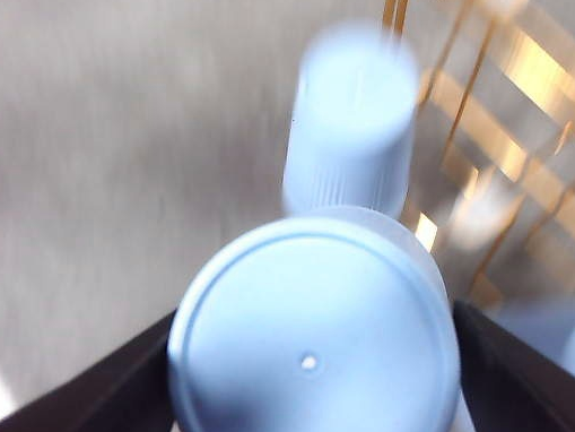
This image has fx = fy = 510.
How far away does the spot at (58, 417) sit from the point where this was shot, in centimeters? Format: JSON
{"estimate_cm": 8.0}
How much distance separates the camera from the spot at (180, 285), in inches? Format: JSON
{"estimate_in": 14.7}
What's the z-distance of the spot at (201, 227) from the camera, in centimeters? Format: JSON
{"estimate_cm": 38.6}
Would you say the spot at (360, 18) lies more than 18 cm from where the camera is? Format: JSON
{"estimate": true}
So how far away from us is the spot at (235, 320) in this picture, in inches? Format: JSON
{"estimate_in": 4.0}
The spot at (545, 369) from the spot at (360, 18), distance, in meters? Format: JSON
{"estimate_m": 0.393}
